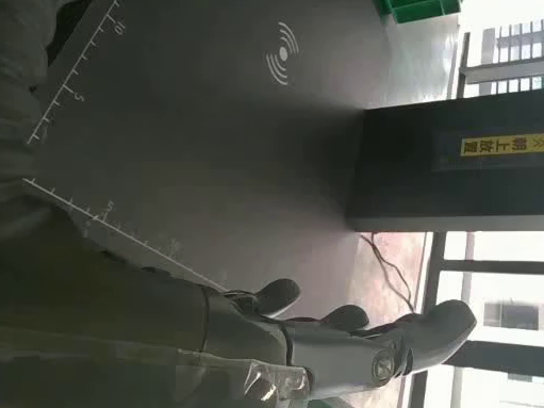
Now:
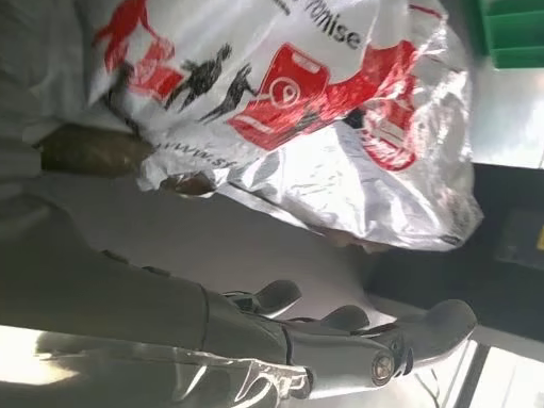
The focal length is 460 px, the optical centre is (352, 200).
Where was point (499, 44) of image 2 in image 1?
[397, 3]
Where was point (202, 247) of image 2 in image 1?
[244, 200]
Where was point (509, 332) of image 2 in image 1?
[455, 216]
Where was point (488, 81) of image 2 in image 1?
[394, 34]
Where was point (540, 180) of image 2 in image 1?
[449, 108]
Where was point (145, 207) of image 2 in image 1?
[209, 177]
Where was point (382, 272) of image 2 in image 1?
[354, 201]
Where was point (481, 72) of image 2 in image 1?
[387, 28]
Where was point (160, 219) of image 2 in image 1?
[219, 184]
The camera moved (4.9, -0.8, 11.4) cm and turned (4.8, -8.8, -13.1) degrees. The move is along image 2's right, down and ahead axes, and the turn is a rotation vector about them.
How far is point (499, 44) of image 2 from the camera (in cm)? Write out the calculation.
Match in image 1: (397, 3)
Lens distortion: small
Without the rotation = (397, 3) rotated by (-4.8, 8.8, 13.1) degrees = (507, 64)
Parallax in y = 64 − 44 = 20 px
Pixels from centre = 64 − 200 = -136 px
Depth = (focal length × move down − pixels from centre × move ahead) / parallax = (460 × (-0.8) − (-136) × 11.4) / 20 = (-368 − (-1550.4)) / 20 = 1182.4 / 20 = 59.1 cm
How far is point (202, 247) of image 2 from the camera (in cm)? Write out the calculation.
Match in image 1: (244, 200)
Lens distortion: small
Without the rotation = (244, 200) rotated by (-4.8, 8.8, 13.1) degrees = (314, 222)
Parallax in x = 314 − 202 = 112 px
Pixels from centre = 314 − 352 = -38 px
Depth = (focal length × move right − pixels from centre × move ahead) / parallax = (460 × 4.9 − (-38) × 11.4) / 112 = (2254 − (-433.2)) / 112 = 2687.2 / 112 = 24.0 cm
